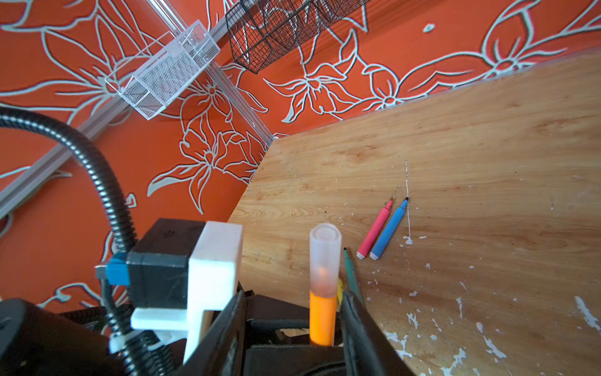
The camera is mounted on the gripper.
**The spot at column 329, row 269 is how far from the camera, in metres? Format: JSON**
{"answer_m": 0.109}

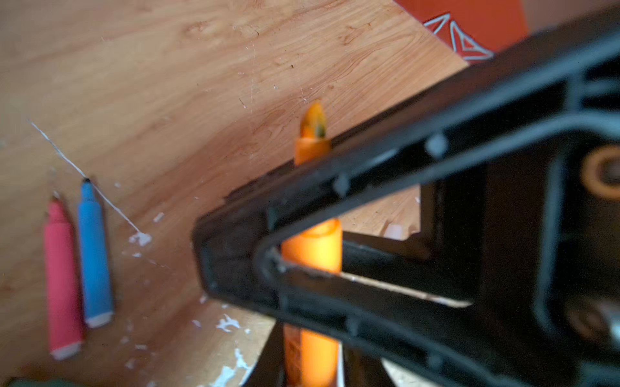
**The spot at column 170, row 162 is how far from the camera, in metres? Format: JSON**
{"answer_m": 0.232}

